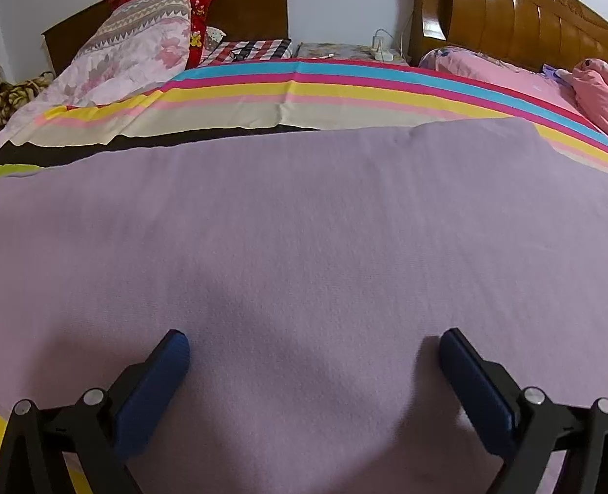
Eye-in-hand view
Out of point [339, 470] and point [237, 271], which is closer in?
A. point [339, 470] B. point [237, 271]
A
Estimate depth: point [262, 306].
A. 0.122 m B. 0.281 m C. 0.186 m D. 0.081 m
A
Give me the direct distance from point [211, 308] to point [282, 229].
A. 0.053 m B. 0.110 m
A
